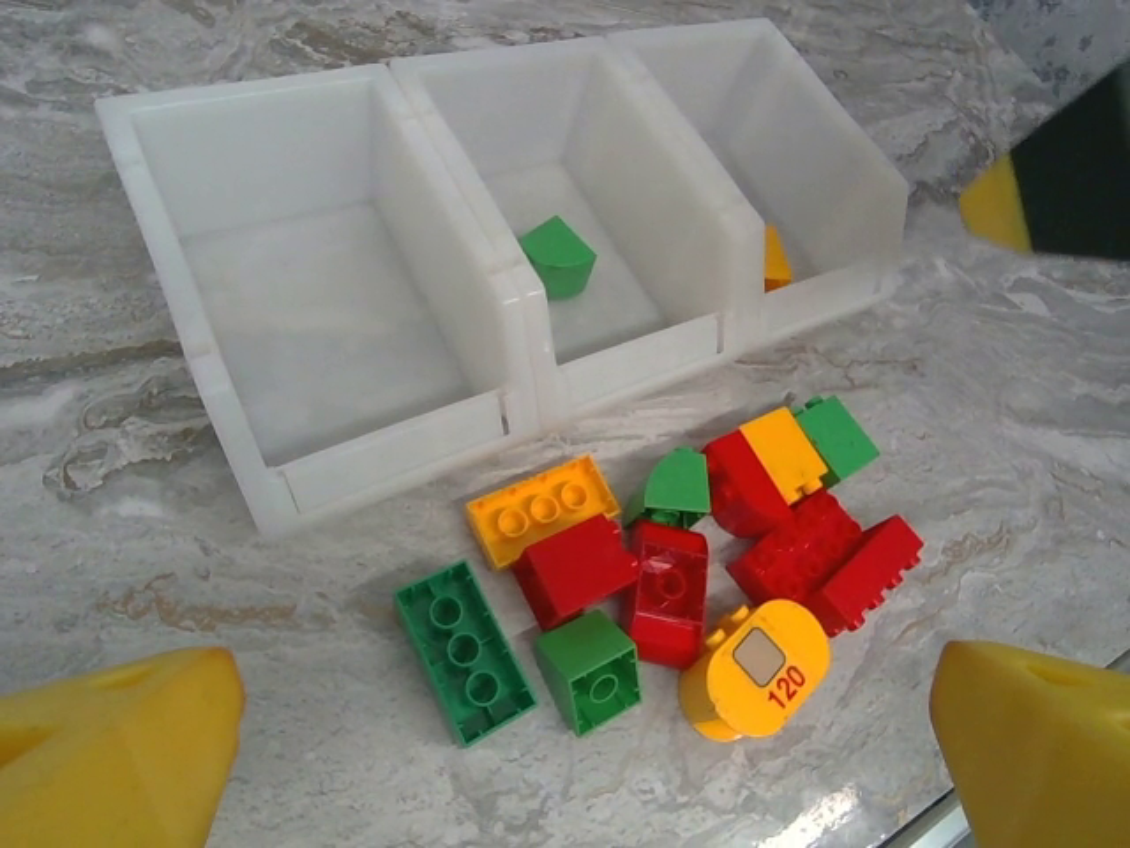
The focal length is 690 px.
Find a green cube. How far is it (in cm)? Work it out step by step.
Location: (837, 437)
Endpoints: (808, 403), (854, 472)
Size in pixels = sqrt((854 - 808)^2 + (472 - 403)^2) = 83 px
Real size: about 4.1 cm
Depth = focal length * real size / size in pixels = 690 * 4.1 / 83 = 34.1 cm
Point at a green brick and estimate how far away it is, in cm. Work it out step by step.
Location: (477, 679)
Endpoints: (426, 578), (500, 727)
Size in pixels = sqrt((500 - 426)^2 + (727 - 578)^2) = 166 px
Real size: about 6.4 cm
Depth = focal length * real size / size in pixels = 690 * 6.4 / 166 = 26.6 cm
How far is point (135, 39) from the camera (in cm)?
38.8
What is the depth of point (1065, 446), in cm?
42.7
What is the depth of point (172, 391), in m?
0.304
